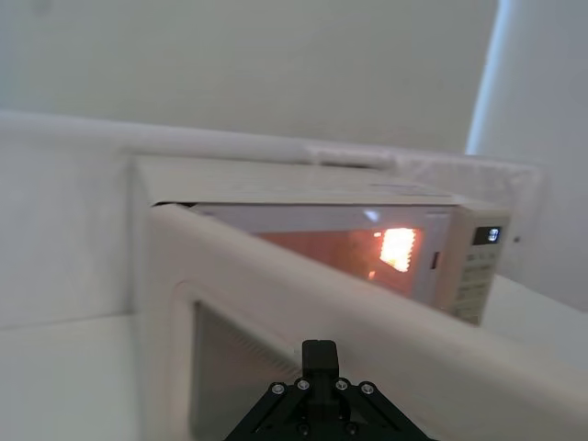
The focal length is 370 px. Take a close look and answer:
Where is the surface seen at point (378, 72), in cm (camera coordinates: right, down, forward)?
(18.2, -33.1, 80.9)

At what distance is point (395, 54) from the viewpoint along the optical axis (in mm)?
817

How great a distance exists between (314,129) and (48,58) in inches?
18.42

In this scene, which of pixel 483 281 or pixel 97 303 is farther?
pixel 97 303

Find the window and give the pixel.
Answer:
[229, 376]

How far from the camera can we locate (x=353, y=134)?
0.827 m

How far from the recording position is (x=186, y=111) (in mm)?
621

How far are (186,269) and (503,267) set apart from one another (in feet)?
3.330

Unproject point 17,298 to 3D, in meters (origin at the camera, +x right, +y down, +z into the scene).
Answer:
(-0.382, 0.106, 0.494)

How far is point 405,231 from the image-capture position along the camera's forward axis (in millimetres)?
406

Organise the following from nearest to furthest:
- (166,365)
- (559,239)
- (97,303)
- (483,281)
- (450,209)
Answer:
1. (166,365)
2. (450,209)
3. (483,281)
4. (97,303)
5. (559,239)

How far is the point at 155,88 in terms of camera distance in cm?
58.5

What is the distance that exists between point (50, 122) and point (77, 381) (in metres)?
0.319

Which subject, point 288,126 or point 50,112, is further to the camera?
point 288,126

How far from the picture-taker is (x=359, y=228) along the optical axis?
1.180ft

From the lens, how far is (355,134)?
0.831 meters

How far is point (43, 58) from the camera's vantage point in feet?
1.633

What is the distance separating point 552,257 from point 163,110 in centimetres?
101.0
